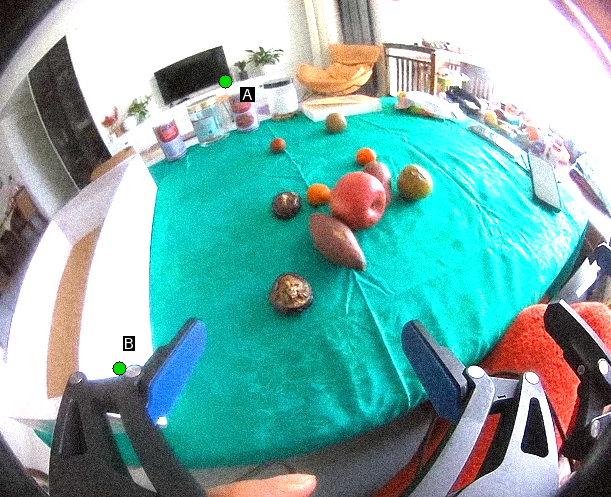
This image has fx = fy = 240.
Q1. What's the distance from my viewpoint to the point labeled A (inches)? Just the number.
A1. 86.0

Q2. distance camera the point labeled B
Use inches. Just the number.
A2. 5.7

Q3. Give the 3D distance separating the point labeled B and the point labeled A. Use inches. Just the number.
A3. 121.1

